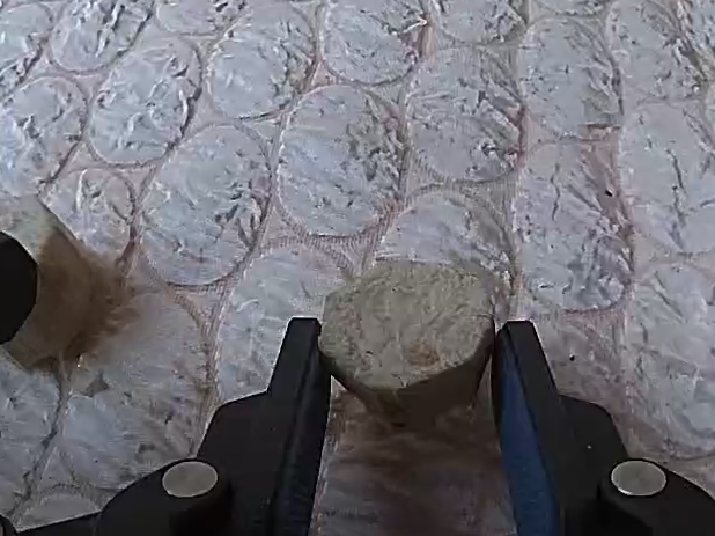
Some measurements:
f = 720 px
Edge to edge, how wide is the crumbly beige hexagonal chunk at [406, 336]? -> 2.7 cm
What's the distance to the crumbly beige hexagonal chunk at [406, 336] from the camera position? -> 11.2 cm
